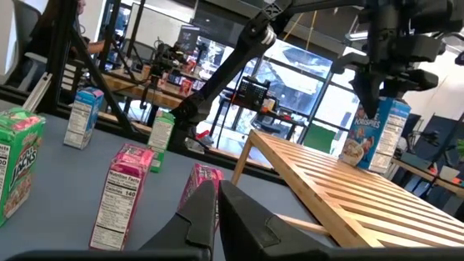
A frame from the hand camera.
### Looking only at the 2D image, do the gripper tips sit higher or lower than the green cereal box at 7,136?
The gripper tips are lower in the 2D image.

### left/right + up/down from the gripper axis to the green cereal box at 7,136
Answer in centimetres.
The alignment correction needed for the green cereal box at 7,136 in the gripper's own frame is 19.8 centimetres to the left and 2.4 centimetres down.

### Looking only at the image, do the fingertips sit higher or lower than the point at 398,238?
The fingertips are higher in the image.

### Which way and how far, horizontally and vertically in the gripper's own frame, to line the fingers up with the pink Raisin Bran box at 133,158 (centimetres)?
Move the gripper 8.0 centimetres to the left and 6.0 centimetres down.

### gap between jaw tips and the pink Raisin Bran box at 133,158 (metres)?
Estimated at 0.215 metres.

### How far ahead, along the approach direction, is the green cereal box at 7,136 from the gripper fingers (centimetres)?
About 16.3 centimetres along the axis.

